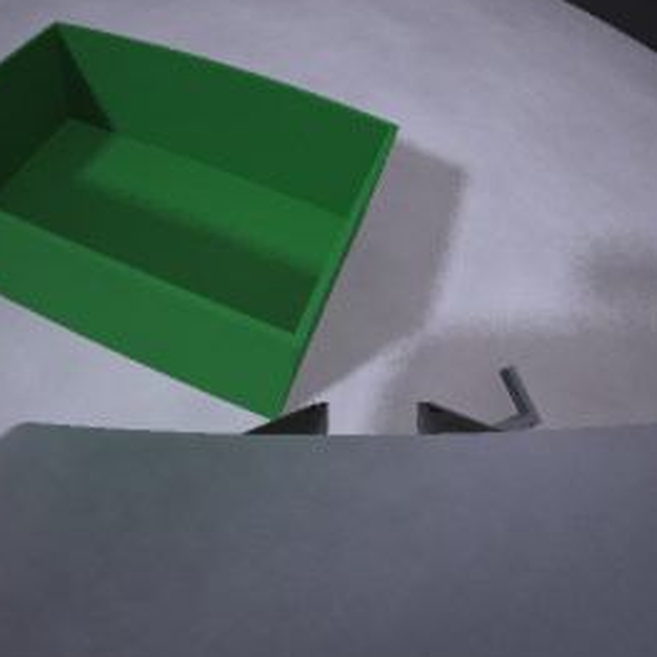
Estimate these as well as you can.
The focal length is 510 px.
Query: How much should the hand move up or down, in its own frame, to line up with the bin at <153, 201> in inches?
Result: About 2.4 in up.
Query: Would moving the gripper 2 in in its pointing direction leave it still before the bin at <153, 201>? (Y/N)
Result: Y
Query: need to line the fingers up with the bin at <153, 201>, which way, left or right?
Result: I'm going with left.
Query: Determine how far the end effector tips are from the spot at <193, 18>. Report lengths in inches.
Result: About 14.0 in from the spot at <193, 18>.
